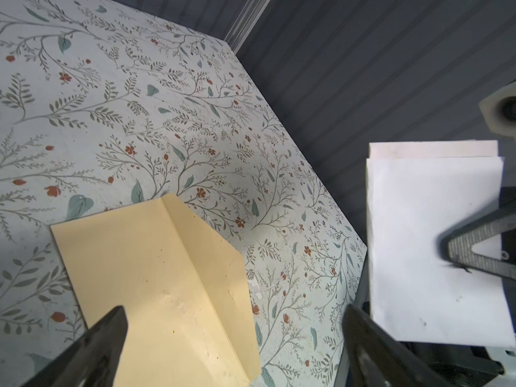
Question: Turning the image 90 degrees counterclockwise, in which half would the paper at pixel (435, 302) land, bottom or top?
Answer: top

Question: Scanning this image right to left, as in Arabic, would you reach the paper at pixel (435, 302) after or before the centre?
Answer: before

